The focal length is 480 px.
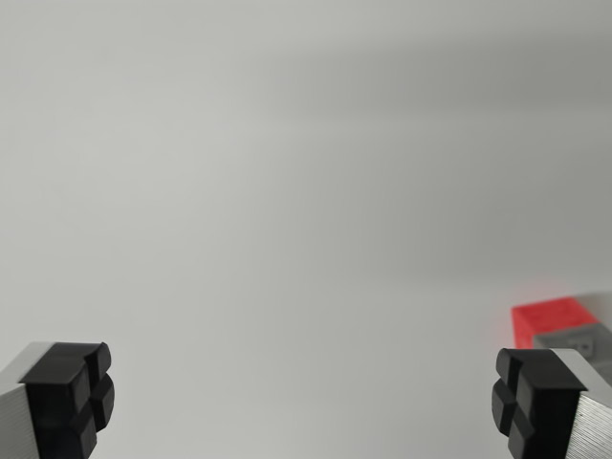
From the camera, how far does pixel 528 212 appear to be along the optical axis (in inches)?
16.66

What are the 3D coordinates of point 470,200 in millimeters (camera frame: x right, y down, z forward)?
(137, -27, 422)

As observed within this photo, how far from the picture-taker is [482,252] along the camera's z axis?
0.435 m

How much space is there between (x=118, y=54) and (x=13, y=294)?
245 mm

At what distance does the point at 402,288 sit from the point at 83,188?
0.298m

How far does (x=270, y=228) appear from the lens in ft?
1.422

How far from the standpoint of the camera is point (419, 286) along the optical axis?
0.445 meters

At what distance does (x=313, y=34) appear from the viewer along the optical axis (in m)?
0.388

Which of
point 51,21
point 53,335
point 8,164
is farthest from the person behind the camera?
point 53,335

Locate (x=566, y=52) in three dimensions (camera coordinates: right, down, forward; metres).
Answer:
(0.200, -0.142, 0.386)

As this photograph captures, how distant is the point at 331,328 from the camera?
0.460 meters

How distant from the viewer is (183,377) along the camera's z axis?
47.8 centimetres

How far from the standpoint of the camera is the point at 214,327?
462 millimetres

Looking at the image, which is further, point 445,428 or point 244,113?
point 445,428

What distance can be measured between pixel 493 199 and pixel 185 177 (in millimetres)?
269

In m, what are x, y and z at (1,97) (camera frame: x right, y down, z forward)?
(-0.261, -0.112, 0.408)

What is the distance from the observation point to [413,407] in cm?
48.1

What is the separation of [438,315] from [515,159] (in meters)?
0.155

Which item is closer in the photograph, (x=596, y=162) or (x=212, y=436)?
(x=596, y=162)

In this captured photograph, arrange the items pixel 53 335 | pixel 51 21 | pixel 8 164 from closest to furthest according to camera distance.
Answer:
pixel 51 21, pixel 8 164, pixel 53 335

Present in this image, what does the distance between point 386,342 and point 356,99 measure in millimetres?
226

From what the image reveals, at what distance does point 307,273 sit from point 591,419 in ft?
1.186

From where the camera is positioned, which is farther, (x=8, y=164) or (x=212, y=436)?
(x=212, y=436)
